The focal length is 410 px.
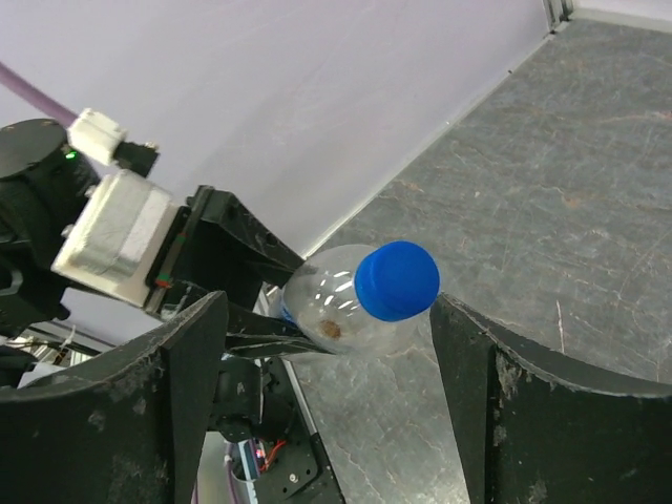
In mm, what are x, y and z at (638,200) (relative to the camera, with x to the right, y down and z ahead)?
(344, -60, 459)

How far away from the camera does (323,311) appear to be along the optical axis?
0.21 m

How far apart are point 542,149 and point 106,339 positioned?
31.68 inches

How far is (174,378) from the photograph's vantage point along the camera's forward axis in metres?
0.10

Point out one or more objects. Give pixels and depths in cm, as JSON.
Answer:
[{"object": "blue cap", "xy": [397, 280], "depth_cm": 15.8}]

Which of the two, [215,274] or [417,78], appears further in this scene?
[417,78]

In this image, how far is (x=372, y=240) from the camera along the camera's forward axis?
668mm

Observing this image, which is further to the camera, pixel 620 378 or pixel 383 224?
pixel 383 224

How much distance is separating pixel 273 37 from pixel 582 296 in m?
0.52

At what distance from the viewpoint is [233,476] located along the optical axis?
1.910 ft

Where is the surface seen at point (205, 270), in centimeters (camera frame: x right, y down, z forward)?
(-7.4, 1.0, 23.7)

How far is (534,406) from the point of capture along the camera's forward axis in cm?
7.4

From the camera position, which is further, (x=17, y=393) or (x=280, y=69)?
(x=280, y=69)

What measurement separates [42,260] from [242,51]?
1.475 feet

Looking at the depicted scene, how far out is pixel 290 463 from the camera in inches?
20.94

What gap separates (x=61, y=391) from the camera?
0.07 m

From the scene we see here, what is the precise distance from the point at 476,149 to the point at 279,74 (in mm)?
323

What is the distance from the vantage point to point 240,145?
25.89 inches
